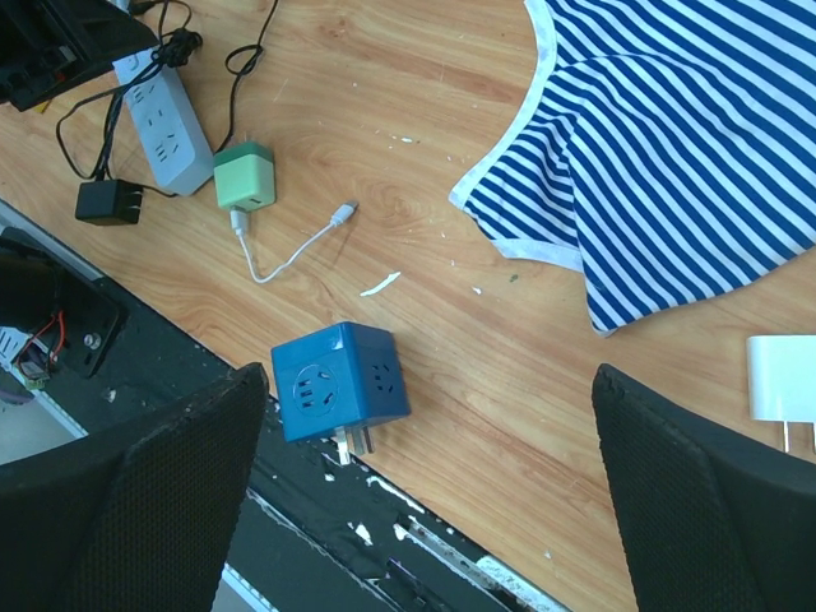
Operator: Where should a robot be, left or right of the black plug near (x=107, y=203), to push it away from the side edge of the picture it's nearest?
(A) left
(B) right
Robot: A
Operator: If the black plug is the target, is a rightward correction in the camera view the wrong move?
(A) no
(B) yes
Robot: B
